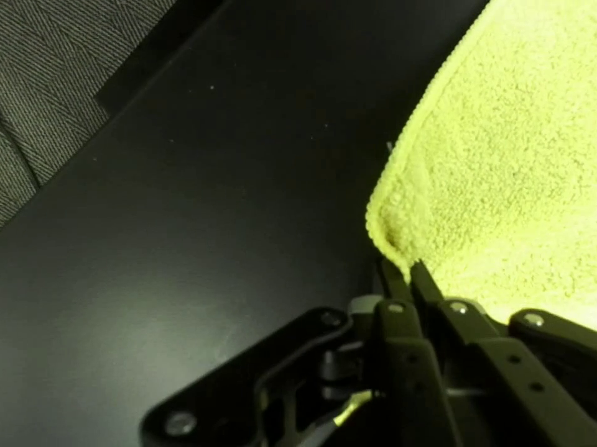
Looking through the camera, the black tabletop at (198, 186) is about 9 inches away.
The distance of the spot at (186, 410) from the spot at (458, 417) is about 2 inches.
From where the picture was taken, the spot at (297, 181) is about 8 inches away.
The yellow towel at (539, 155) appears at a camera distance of 8 inches.
